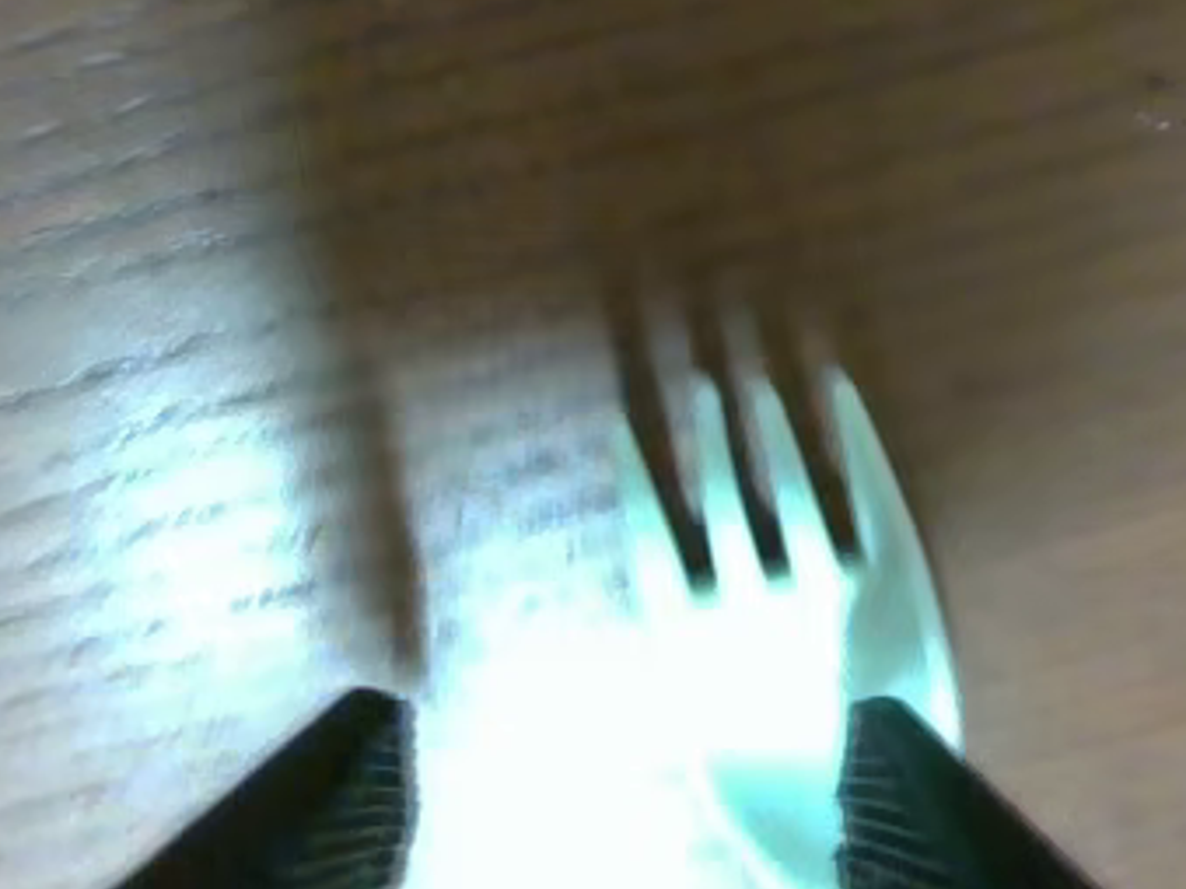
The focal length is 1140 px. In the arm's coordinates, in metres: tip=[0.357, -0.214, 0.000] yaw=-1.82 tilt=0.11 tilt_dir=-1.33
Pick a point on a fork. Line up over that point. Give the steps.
Fork: at (820, 635)
Where the gripper would land: (606, 696)
Gap right in the picture ≈ 0.020 m
Gap up in the picture ≈ 0.007 m
Picture right, in the arm's axes = (cos(yaw), sin(yaw)) = (cos(-1.82), sin(-1.82)) = (-0.247, -0.969)
Picture up, in the arm's axes = (-sin(yaw), cos(yaw)) = (0.969, -0.247)
Move = gap right × picture right + gap up × picture up = 0.020 × (-0.247, -0.969) + 0.007 × (0.969, -0.247) = (0.002, -0.021) m
New position = tip + move = (0.357, -0.214) + (0.002, -0.021) = (0.359, -0.235) m
Length of the move = √(0.002² + (-0.021)²) = 0.021 m
Already lined up (within 0.02 m)? 0.021 ≥ 0.02, so no
